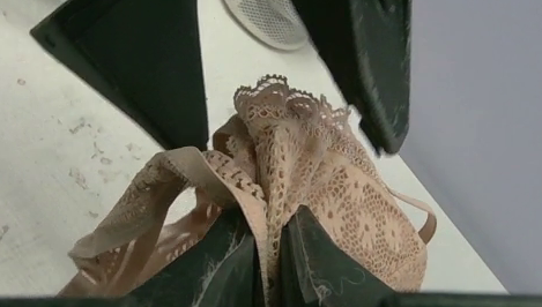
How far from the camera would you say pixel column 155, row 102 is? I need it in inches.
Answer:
It's about 8 in away.
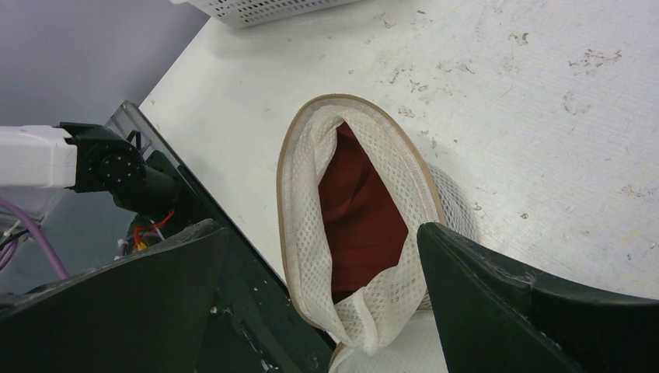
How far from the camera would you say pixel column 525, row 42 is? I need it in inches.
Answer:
It's about 13 in away.
